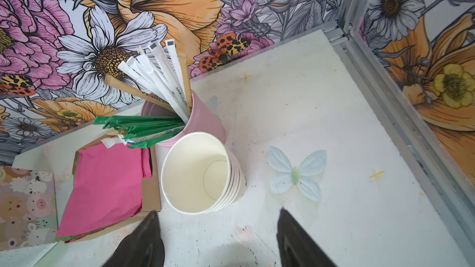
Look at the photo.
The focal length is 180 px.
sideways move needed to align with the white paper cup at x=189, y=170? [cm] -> left: 4.6 centimetres
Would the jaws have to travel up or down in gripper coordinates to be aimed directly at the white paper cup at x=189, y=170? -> down
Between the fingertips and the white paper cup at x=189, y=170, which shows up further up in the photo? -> the white paper cup at x=189, y=170
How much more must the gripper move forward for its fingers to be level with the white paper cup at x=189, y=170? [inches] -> 5.7 inches
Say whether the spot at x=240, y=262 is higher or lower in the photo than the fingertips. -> lower
